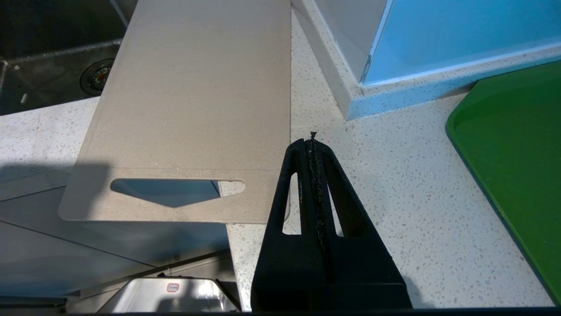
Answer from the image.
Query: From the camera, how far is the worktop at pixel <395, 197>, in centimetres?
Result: 30.5
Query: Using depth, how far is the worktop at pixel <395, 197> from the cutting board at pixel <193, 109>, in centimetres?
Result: 26.6
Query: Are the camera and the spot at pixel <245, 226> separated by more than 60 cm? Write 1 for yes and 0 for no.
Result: 0
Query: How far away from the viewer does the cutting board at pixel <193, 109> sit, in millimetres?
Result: 360
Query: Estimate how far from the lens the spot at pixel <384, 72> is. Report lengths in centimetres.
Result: 31.1
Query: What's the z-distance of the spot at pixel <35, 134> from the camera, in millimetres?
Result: 352
